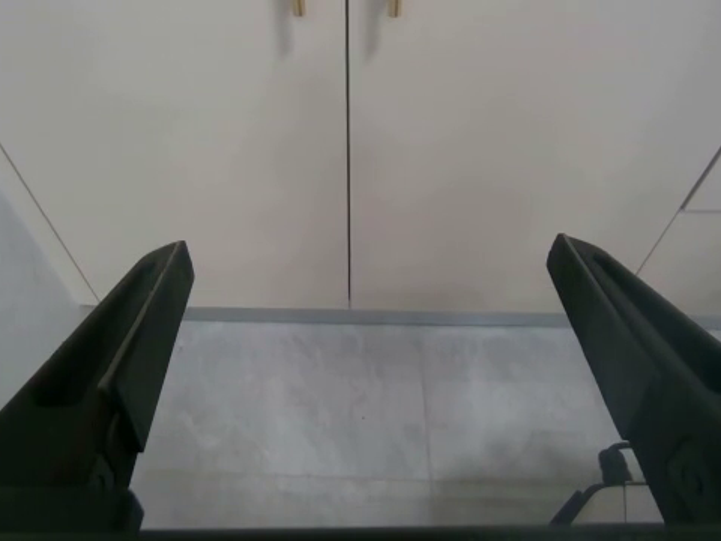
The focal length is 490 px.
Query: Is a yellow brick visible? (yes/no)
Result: No
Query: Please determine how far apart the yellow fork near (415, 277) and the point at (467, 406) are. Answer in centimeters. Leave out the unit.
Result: Not in the image
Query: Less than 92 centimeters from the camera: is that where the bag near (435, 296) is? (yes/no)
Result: Not found
Query: How much distance separates the camera from the closed cupboard doors near (233, 151) in centimeters? Leave out the unit.
Result: 53.8
